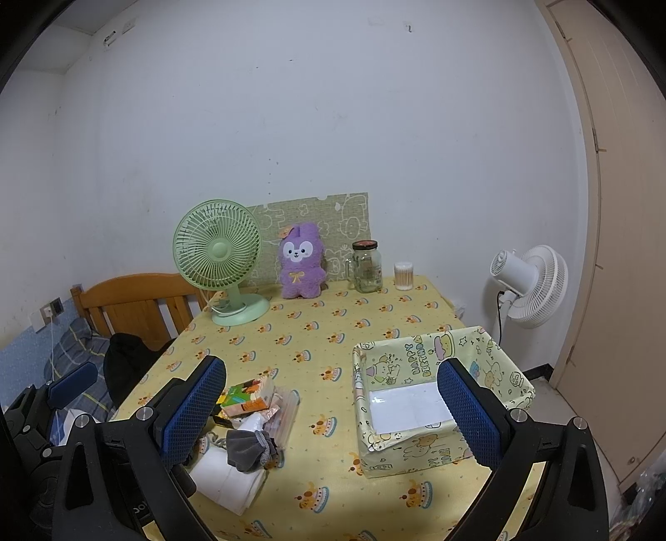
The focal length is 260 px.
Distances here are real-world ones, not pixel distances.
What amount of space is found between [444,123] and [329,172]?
0.42m

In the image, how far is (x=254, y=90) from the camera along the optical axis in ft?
2.04

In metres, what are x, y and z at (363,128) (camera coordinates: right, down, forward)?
(0.099, -0.485, 0.677)

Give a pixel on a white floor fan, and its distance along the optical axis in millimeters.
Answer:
(528, 283), 637 millimeters

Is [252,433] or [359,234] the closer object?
[252,433]

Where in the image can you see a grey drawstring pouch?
(249, 450)

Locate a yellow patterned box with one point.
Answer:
[437, 399]

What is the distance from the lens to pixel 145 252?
0.82 metres

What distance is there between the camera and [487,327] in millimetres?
925

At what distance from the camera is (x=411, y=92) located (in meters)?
0.62

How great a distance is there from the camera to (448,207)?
75.9 cm

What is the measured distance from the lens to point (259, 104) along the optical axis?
0.64 meters

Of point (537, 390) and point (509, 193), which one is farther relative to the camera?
point (537, 390)

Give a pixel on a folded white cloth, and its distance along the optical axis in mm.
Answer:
(227, 479), 219 mm

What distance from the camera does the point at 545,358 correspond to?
3.287 ft

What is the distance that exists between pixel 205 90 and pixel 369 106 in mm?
565

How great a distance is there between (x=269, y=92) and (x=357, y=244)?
576 millimetres

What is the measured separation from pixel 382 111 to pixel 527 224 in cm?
68.2

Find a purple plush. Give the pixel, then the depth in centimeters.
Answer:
[300,260], 73.0 centimeters

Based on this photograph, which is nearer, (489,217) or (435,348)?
(435,348)

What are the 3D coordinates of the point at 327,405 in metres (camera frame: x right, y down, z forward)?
(-0.005, 0.182, 0.365)

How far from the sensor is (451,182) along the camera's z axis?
2.388ft
